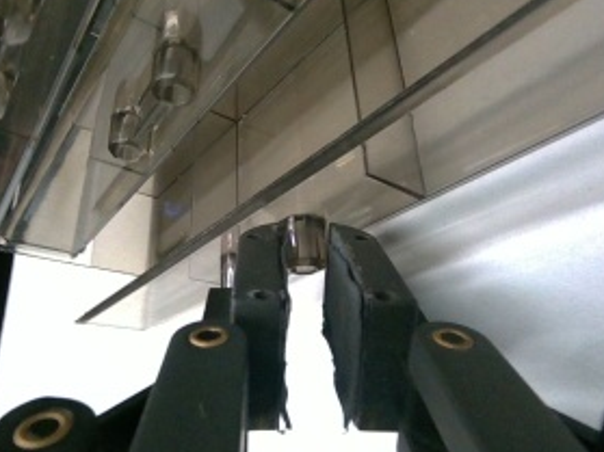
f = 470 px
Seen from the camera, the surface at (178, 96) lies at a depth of 4 inches.
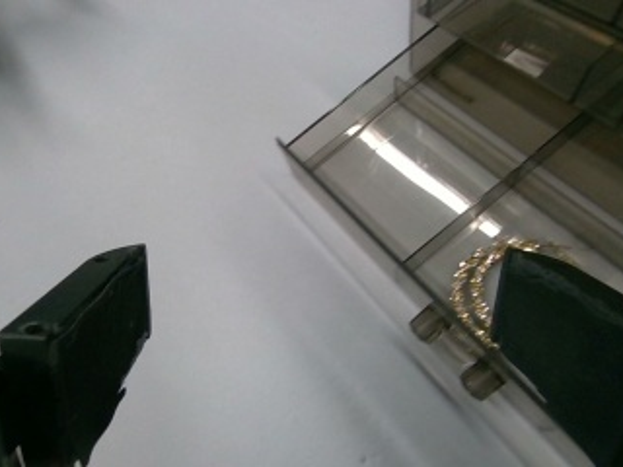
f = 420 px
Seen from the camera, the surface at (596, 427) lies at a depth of 3 inches.
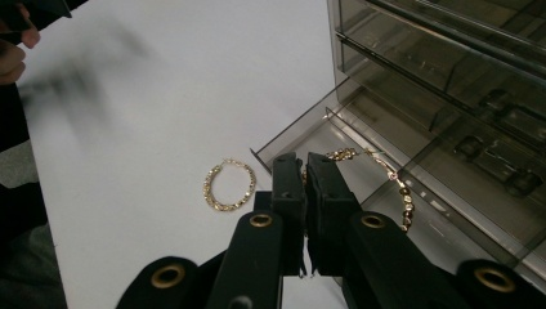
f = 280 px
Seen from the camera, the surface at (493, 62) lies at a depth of 4 inches.
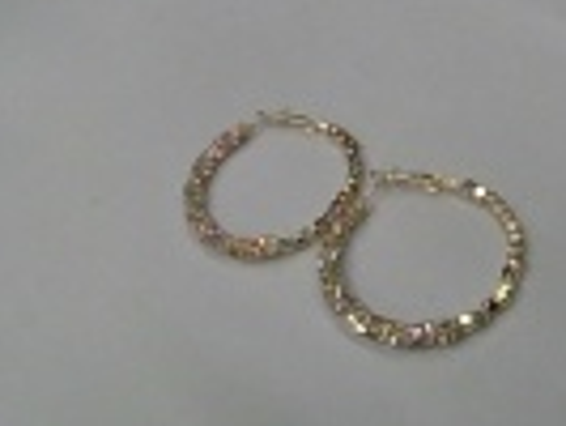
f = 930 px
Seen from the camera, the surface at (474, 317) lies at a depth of 7 inches.
